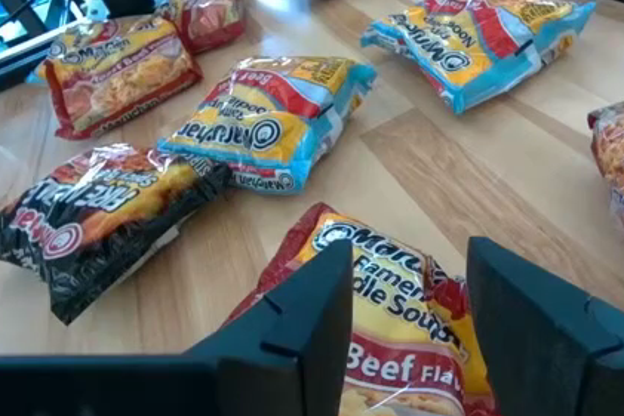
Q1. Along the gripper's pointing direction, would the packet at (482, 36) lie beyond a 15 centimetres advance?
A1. yes

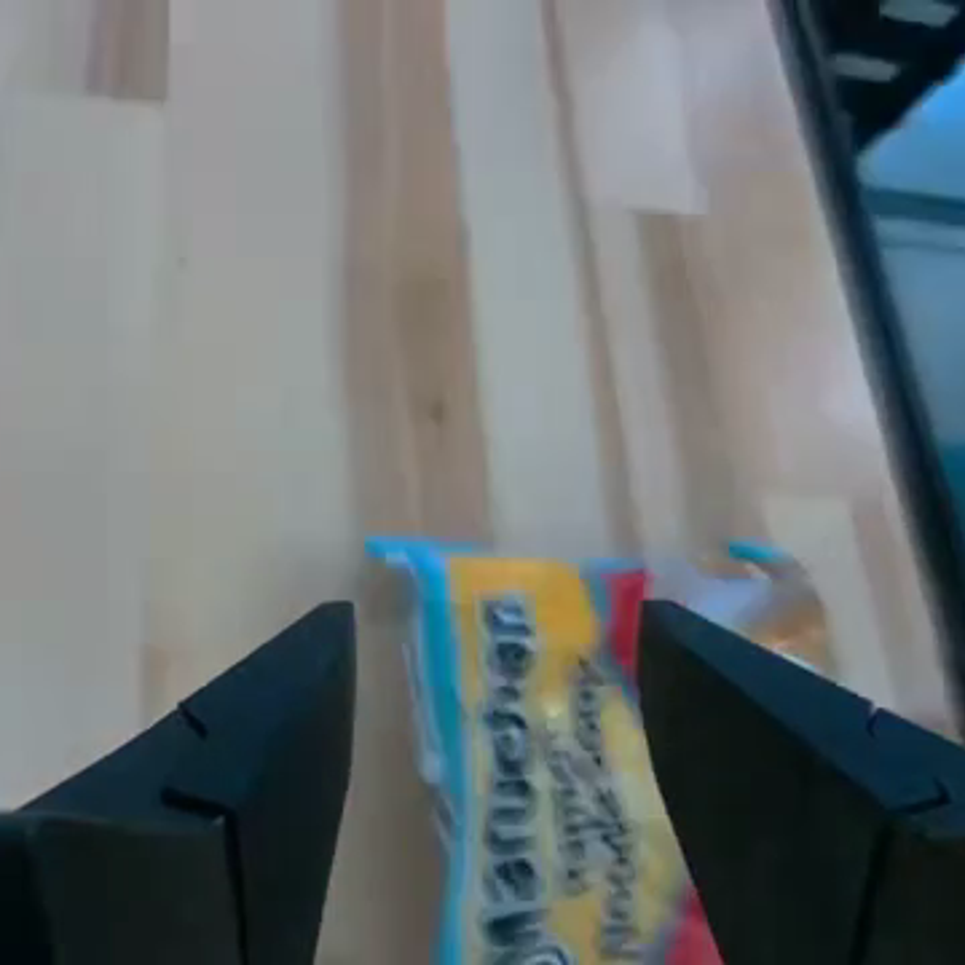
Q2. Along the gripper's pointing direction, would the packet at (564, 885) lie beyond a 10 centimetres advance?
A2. no

